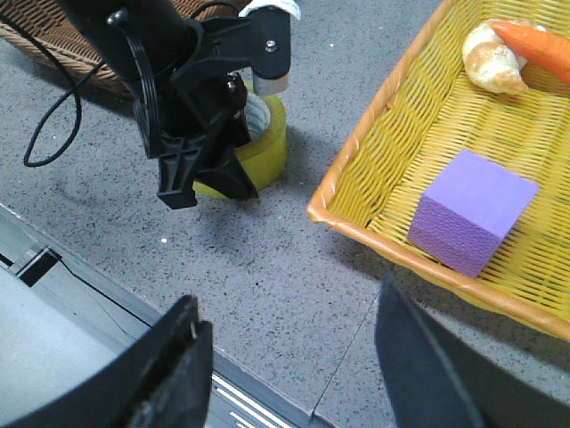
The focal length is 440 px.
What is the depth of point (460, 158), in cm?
33.0
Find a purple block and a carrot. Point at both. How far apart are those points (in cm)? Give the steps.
Purple block: pixel (468, 211), depth ≈ 30.0 cm
Carrot: pixel (547, 49), depth ≈ 41.1 cm
Difference in the image plane ≈ 19.1 cm
Depth difference = 41.1 − 30.0 = 11.1 cm
Straight-line distance = √(difference in the image plane² + depth difference²) = √(19.1² + 11.1²) = 22.1 cm
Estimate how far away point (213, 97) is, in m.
0.287
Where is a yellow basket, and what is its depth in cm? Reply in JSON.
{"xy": [426, 115], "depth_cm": 42.9}
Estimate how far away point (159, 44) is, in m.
0.257
